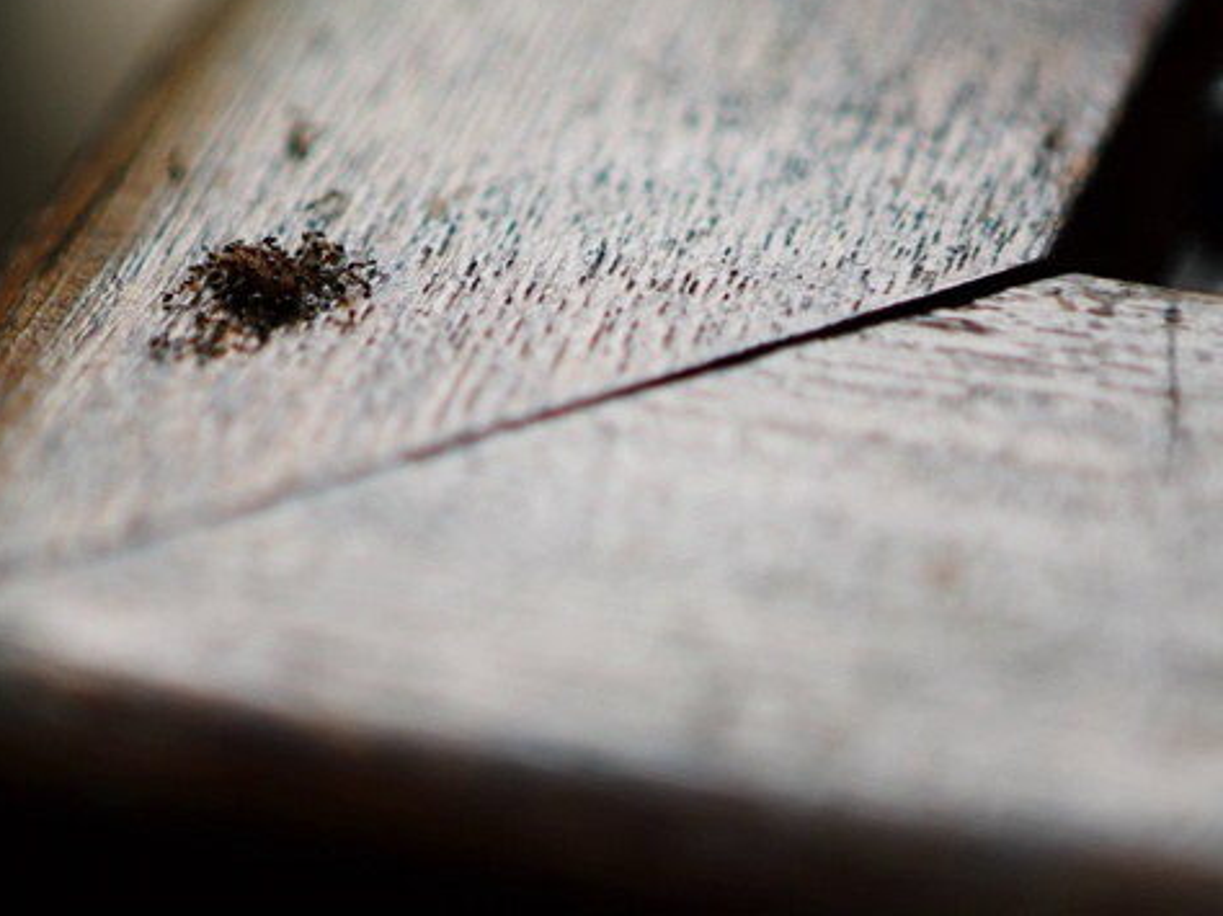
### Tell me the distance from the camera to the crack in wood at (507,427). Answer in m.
approximately 0.144 metres

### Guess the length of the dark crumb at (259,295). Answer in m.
approximately 0.015 metres

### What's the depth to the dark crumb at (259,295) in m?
approximately 0.160 metres

